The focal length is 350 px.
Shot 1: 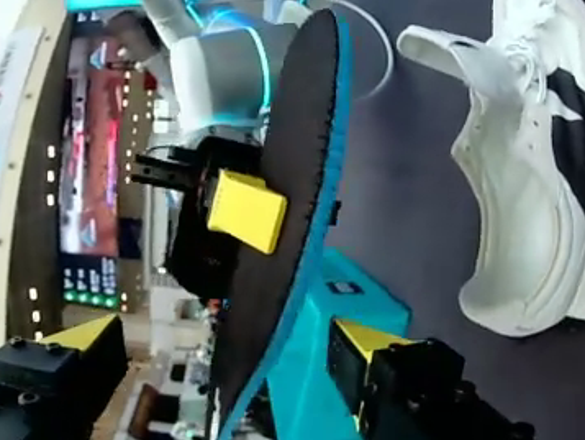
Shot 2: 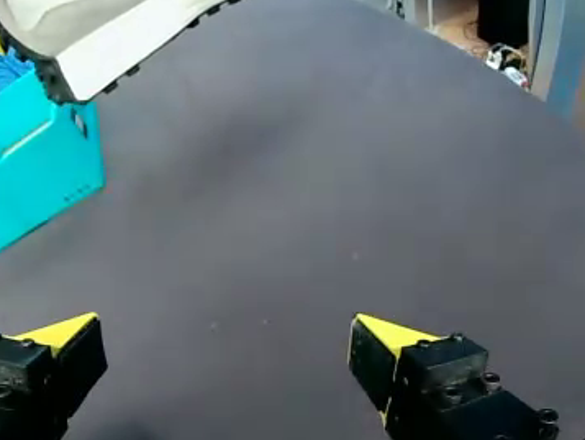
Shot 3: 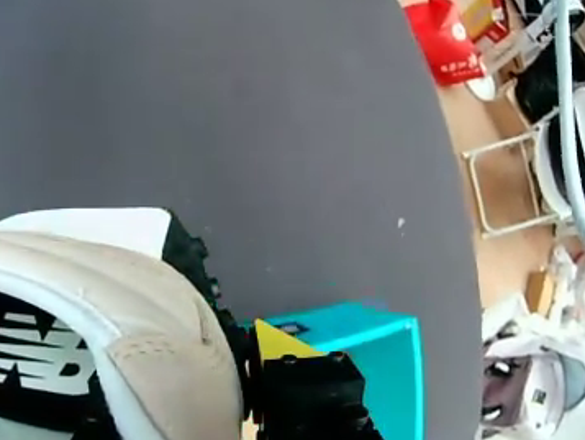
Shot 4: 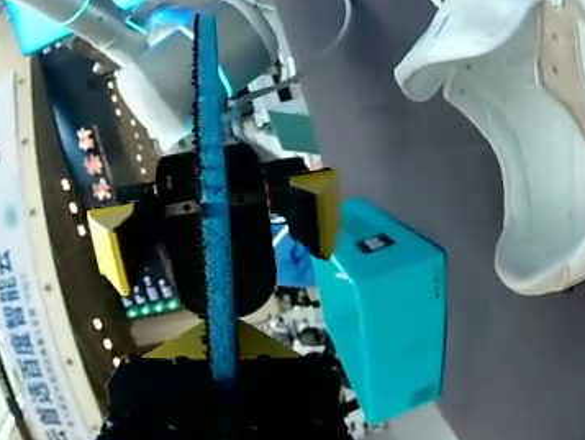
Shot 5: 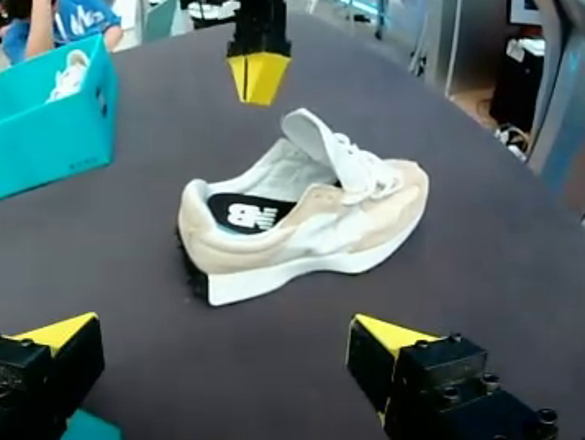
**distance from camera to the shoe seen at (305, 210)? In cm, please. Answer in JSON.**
{"value_cm": 29.4}

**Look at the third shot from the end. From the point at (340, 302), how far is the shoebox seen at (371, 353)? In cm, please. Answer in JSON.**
{"value_cm": 7.7}

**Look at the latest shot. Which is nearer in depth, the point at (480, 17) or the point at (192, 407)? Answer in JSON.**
{"value": "point at (192, 407)"}

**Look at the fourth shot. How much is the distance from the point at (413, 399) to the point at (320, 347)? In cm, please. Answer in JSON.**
{"value_cm": 513.1}

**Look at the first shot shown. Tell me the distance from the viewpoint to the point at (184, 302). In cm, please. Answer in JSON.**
{"value_cm": 712.8}

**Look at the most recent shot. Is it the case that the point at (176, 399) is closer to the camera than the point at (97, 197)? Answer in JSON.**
{"value": true}

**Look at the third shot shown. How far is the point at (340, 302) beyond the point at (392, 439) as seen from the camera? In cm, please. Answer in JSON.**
{"value_cm": 9.9}

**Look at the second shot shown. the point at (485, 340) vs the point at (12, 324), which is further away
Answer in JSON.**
{"value": "point at (12, 324)"}

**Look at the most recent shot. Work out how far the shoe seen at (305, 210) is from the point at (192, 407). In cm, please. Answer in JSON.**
{"value_cm": 20.1}

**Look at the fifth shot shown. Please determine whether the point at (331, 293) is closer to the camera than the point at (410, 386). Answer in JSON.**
{"value": false}

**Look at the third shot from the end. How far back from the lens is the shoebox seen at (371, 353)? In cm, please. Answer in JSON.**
{"value_cm": 35.8}

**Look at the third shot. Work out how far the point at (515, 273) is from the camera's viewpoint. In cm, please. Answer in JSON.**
{"value_cm": 152.4}

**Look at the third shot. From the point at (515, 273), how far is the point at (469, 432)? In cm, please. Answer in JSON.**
{"value_cm": 136.5}

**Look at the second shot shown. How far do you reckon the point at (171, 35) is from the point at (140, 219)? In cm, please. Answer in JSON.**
{"value_cm": 30.0}

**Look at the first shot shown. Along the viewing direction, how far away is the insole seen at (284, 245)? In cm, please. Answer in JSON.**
{"value_cm": 11.6}

